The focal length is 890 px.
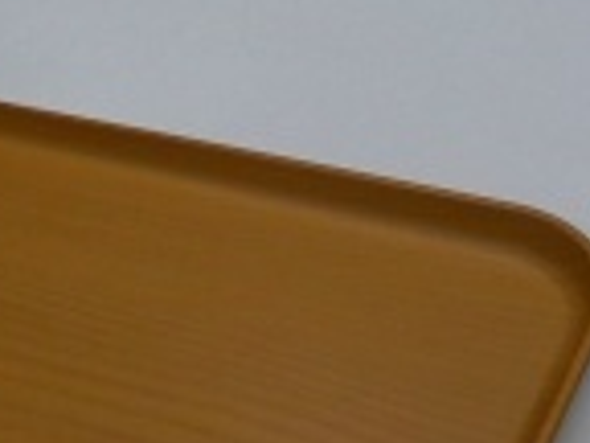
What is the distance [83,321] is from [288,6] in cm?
20.6

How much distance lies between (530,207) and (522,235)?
0.093ft

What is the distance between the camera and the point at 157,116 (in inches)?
13.74

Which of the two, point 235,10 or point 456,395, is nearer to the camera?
point 456,395

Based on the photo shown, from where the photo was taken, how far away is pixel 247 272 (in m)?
0.259

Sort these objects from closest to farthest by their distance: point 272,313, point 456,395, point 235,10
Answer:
point 456,395, point 272,313, point 235,10

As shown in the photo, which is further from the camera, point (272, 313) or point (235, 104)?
point (235, 104)

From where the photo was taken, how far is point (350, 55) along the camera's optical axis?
1.192 ft

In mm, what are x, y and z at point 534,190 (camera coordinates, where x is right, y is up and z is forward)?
(73, 9, 275)

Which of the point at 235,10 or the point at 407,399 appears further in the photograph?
the point at 235,10

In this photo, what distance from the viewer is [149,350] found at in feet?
0.788

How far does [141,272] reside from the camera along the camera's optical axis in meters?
0.267

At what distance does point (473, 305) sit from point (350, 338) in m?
0.033

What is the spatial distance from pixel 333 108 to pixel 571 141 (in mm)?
86

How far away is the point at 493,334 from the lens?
0.731 feet

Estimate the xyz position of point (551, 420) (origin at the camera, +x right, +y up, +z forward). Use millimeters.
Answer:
(55, -43, 188)

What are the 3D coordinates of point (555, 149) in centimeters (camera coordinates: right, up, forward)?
(8.3, 2.3, 29.0)

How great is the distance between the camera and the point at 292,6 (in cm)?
40.7

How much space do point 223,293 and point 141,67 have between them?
16.3cm

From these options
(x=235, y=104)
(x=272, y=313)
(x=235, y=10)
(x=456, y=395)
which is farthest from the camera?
(x=235, y=10)

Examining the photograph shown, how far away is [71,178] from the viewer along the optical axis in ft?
1.036

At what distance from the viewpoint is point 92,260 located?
0.276m

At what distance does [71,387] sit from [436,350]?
0.315 ft
